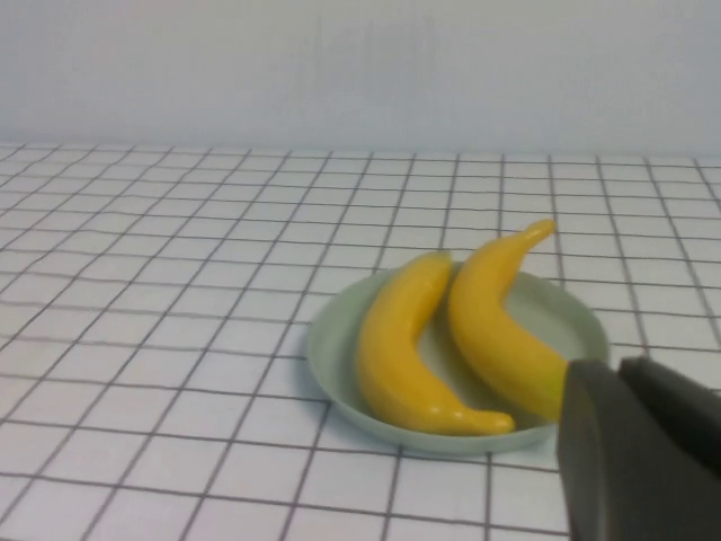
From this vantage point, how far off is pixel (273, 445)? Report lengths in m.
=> 0.393
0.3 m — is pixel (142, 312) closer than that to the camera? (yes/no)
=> no
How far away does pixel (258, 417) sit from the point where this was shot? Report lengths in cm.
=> 41.5
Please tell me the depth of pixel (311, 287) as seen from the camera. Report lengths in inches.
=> 21.8
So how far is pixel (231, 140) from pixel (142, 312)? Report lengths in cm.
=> 34.3
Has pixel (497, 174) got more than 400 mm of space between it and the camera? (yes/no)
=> yes
